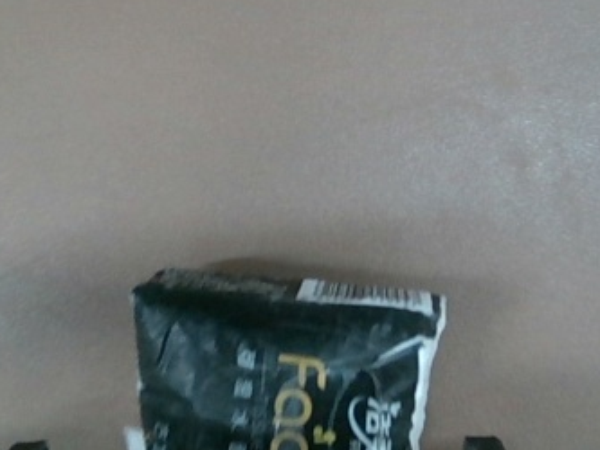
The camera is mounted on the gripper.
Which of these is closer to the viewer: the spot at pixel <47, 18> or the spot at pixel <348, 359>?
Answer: spot at pixel <348, 359>
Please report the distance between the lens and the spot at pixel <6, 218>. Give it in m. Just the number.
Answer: 0.207
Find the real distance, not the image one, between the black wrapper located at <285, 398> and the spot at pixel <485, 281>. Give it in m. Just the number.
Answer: 0.067
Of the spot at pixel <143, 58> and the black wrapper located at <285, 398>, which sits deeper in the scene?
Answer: spot at pixel <143, 58>
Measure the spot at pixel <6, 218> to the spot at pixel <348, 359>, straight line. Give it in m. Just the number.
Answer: 0.114
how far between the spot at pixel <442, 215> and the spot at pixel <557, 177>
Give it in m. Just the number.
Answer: 0.033
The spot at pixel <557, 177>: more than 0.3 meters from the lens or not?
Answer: no
